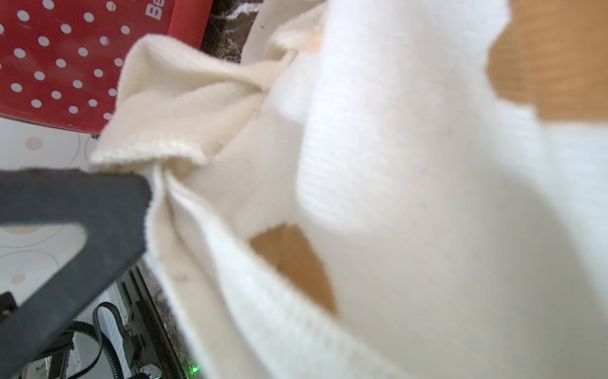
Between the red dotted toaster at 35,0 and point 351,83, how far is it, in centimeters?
23.9 cm
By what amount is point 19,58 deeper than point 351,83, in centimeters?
12.5 cm
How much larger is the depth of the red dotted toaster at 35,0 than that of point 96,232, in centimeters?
11.0 cm
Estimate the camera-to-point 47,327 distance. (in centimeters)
6.3 cm
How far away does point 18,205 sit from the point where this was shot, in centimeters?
5.8 cm
